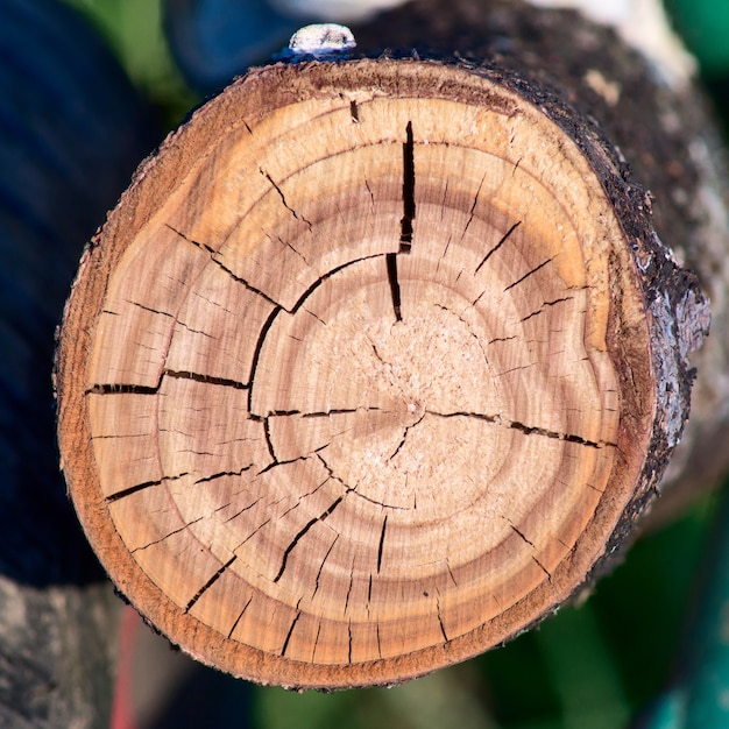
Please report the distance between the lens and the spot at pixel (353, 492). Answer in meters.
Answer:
Approximately 0.250 m.
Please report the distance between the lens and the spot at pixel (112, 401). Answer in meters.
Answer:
Approximately 0.246 m.
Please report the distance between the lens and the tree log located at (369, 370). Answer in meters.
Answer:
Approximately 0.248 m.
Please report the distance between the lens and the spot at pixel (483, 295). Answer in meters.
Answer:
Approximately 0.245 m.
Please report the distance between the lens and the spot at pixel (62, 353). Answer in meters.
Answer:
Approximately 0.244 m.
